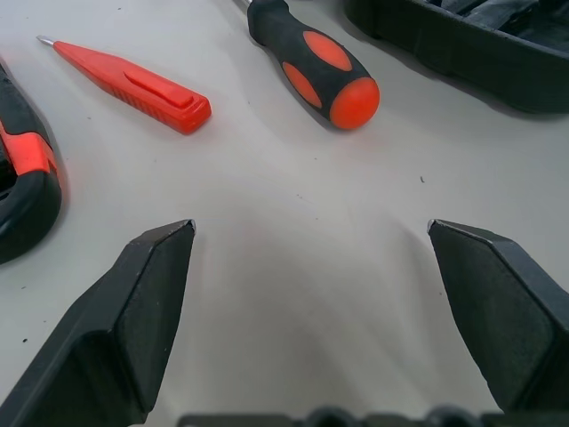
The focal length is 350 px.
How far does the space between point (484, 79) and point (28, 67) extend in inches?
8.68

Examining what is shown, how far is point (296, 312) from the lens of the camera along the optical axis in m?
0.108

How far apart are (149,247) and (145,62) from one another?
5.63 inches

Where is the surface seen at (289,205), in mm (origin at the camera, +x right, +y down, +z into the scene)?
(3, -4, 129)

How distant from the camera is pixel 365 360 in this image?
0.100 m

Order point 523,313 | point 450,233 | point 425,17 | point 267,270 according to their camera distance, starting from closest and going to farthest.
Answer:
point 523,313 → point 450,233 → point 267,270 → point 425,17

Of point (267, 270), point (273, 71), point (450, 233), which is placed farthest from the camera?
point (273, 71)

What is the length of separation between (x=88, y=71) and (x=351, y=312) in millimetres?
166

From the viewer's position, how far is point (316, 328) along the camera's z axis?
0.346ft

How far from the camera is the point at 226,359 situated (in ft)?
0.329

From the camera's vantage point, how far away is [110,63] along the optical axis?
16.9cm

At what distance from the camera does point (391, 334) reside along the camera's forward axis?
10.4 centimetres

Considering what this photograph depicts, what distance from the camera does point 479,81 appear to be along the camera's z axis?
148 mm

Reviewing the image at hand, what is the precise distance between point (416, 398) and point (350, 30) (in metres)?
0.175

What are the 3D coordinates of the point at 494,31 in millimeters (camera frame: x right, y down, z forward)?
(81, -71, 133)

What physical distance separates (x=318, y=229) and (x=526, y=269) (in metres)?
0.066

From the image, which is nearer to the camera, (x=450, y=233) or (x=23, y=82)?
(x=450, y=233)

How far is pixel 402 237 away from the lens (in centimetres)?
12.1

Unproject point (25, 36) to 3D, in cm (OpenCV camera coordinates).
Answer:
(-14.5, -10.1, 19.7)

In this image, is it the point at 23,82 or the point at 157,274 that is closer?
the point at 157,274

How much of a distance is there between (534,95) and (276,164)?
10.7 centimetres

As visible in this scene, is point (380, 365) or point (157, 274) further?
point (380, 365)

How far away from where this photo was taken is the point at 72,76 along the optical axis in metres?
0.177
